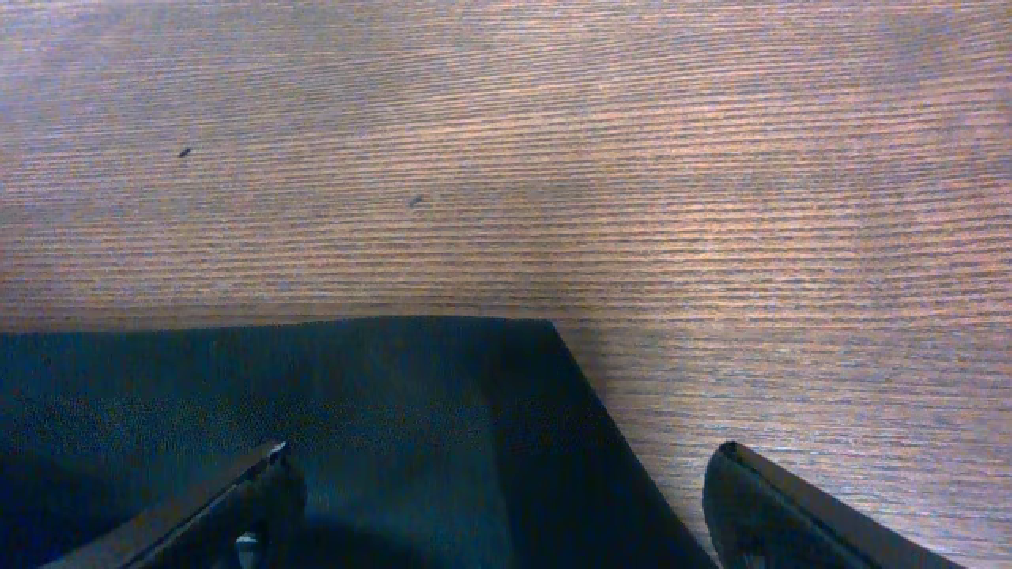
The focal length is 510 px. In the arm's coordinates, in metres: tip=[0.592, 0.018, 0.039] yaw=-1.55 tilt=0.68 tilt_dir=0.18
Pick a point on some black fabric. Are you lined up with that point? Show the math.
Black fabric: at (465, 457)
Spot straight below the gripper: (518, 455)
Gap right in the image ≈ -0.014 m
Gap up in the image ≈ -0.001 m
Image right, in the arm's axes = (cos(yaw), sin(yaw)) = (cos(-1.55), sin(-1.55)) = (0.021, -1.000)
Image up, in the arm's axes = (-sin(yaw), cos(yaw)) = (1.000, 0.021)
Move = gap right × image right + gap up × image up = -0.014 × (0.021, -1.000) + (-0.001) × (1.000, 0.021) = (-0.001, 0.014) m
Target = tip + move = (0.592, 0.018) + (-0.001, 0.014) = (0.591, 0.032) m
Length of the move = √((-0.001)² + 0.014²) = 0.014 m
Lined up (within 0.02 m)? 0.014 < 0.02, so yes
